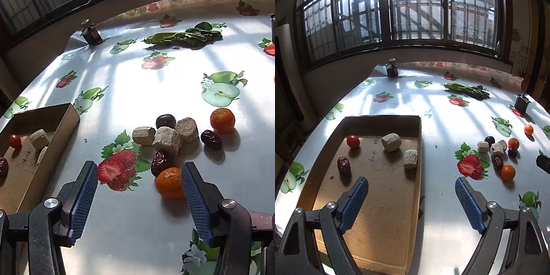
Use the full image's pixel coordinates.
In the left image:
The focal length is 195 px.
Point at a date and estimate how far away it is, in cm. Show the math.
Pixel: (159, 163)
Edges: (151, 163), (174, 165)
Span in the image = √((174 − 151)² + (165 − 163)²) = 23 px
True span ≈ 2.6 cm
Depth = focal length × true span / span in the image = 195 × 2.6 / 23 = 22.0 cm
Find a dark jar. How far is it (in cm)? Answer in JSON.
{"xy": [91, 33], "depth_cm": 67.0}
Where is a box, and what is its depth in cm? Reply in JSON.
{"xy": [65, 130], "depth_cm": 31.0}
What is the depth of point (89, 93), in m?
0.417
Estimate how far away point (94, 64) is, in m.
0.535
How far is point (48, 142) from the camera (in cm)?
31.8
